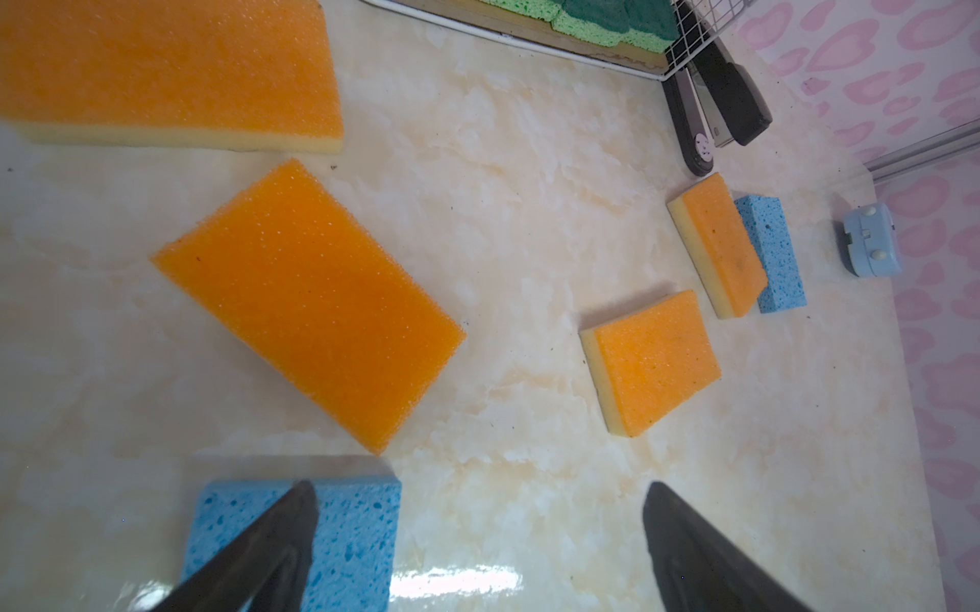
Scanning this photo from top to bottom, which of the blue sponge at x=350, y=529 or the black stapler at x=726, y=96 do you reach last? The blue sponge
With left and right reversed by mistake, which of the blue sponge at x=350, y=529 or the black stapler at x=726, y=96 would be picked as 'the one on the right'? The blue sponge
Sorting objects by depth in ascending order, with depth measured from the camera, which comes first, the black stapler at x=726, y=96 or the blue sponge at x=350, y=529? The blue sponge
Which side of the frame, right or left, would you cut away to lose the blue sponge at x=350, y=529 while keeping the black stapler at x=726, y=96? Left
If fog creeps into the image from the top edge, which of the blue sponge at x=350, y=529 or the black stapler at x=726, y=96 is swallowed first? The black stapler
